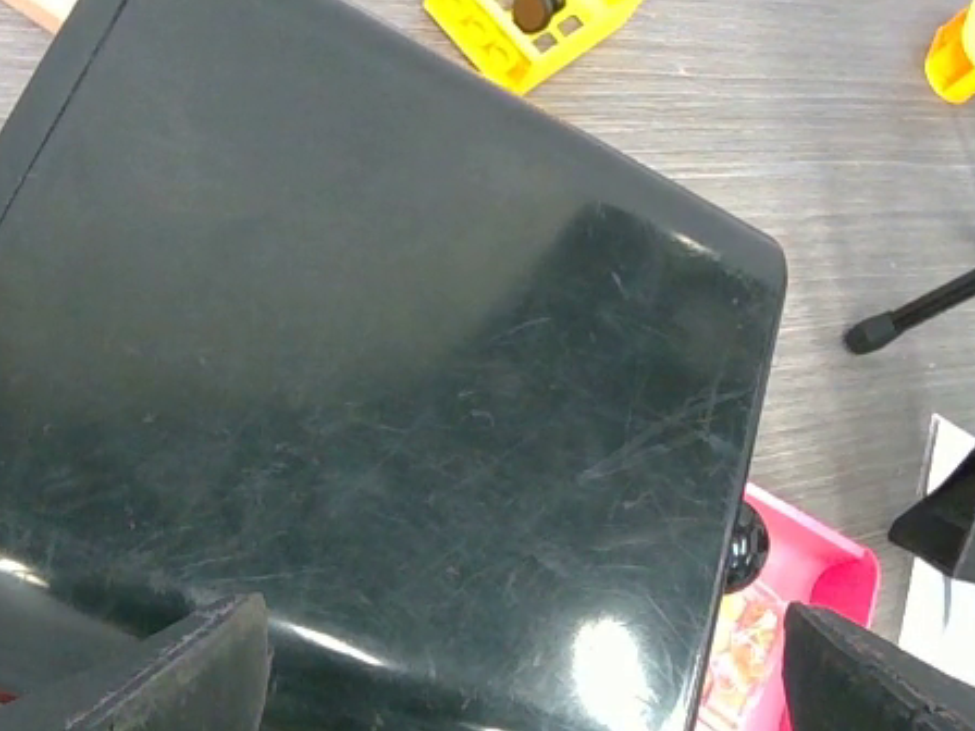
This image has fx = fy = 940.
you're the gripper. is the yellow block at 495,38 less than 600 millimetres from your fingertips? Answer: yes
